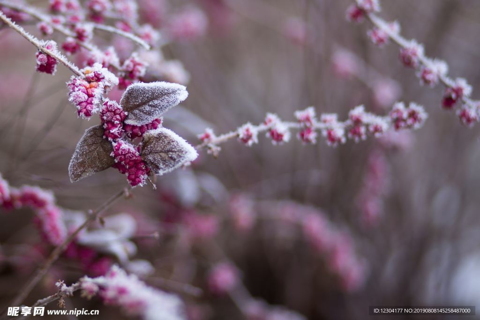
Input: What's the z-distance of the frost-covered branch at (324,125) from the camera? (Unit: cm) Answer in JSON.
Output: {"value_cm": 22.2}
